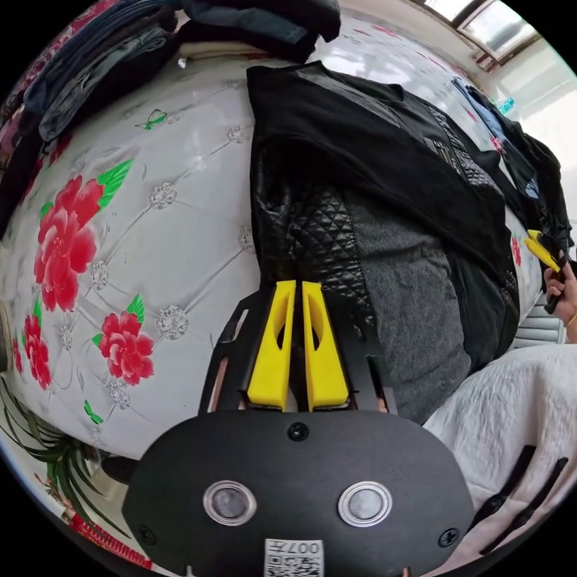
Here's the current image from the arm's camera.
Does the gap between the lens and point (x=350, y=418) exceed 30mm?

Yep

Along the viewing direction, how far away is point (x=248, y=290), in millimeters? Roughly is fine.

Approx. 170mm

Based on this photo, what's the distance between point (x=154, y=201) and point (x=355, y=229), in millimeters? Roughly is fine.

Approx. 209mm

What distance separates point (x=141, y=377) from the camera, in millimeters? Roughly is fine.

Approx. 148mm

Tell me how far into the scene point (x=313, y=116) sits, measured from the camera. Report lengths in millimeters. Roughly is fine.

Approx. 162mm

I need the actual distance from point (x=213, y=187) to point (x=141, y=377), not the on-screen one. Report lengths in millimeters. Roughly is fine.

Approx. 205mm

